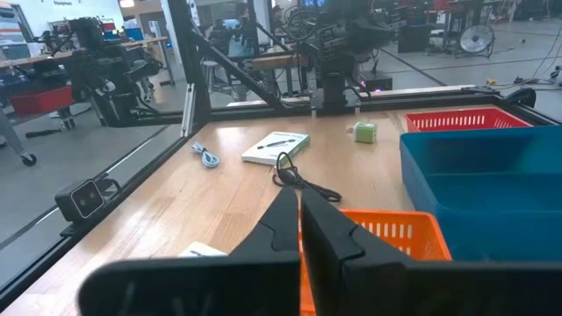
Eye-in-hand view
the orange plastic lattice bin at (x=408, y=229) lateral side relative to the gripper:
right
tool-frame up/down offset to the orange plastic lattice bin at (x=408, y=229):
100 millimeters down
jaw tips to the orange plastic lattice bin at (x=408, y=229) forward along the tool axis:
127 millimeters
